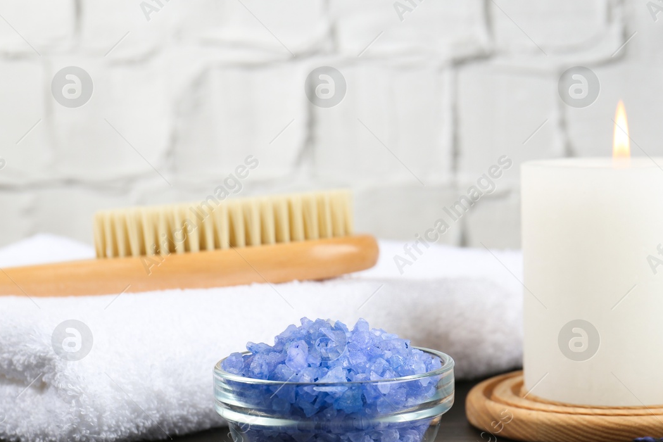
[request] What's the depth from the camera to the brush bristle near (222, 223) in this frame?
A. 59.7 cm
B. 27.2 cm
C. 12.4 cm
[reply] A
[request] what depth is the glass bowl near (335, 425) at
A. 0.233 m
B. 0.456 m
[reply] B
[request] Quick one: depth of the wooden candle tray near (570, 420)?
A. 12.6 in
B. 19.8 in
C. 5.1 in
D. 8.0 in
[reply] B
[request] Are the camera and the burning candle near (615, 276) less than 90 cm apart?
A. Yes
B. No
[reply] A
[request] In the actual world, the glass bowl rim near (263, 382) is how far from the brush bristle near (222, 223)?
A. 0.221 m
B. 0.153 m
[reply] B
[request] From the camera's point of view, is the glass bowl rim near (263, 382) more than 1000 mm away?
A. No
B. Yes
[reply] A
